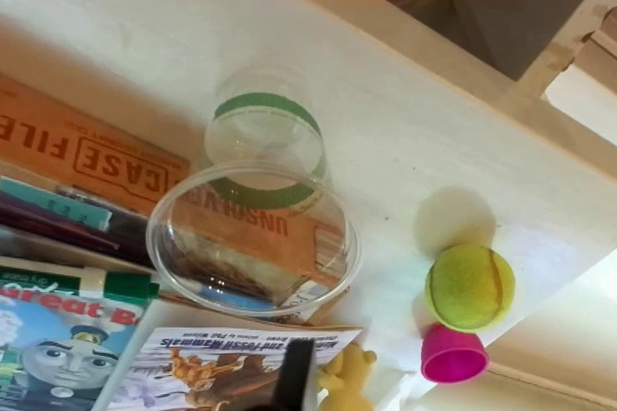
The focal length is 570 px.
which one is more distant the book at [2, 352] or the magenta cup at [452, 353]
(A) the book
(B) the magenta cup
Answer:
B
check: width of the tennis ball at [470, 278] < 2.4 cm?
(A) Yes
(B) No
Answer:
B
Could you tell me how far apart the magenta cup at [452, 353] and the book at [2, 352] really are?
(A) 10.7 cm
(B) 18.9 cm
(C) 33.4 cm
(D) 59.1 cm
Answer:
C
